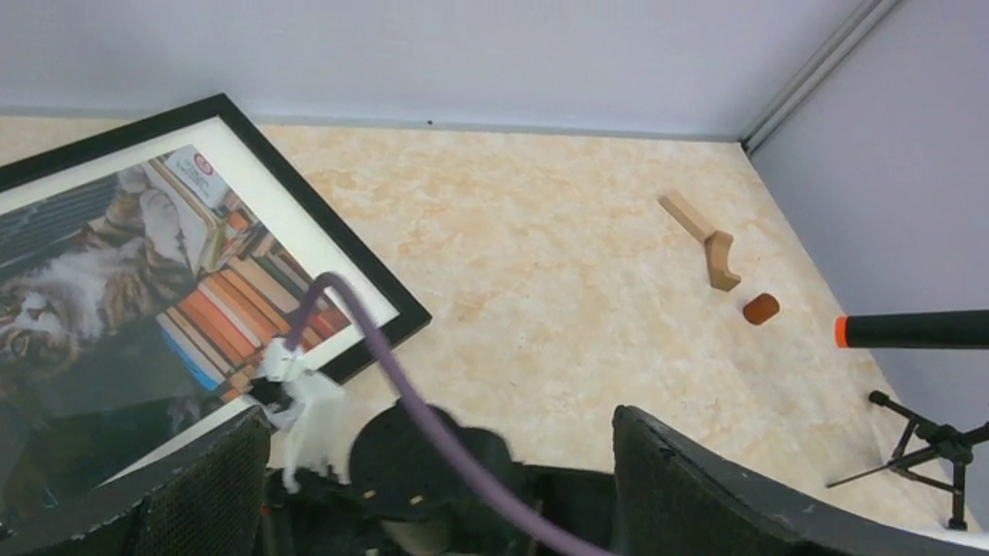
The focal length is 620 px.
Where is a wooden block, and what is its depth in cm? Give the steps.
Location: (677, 206)
Opposite edges: (665, 194), (709, 237)
Span in pixels = sqrt((709 - 665)**2 + (237 - 194)**2) = 62 px
Physical span ~ 8.0 cm
Distance from the camera = focal length * physical span / span in pixels = 620 * 8.0 / 62 = 80.0 cm
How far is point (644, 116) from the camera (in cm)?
87.5
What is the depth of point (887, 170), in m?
0.814
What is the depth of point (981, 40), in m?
0.709
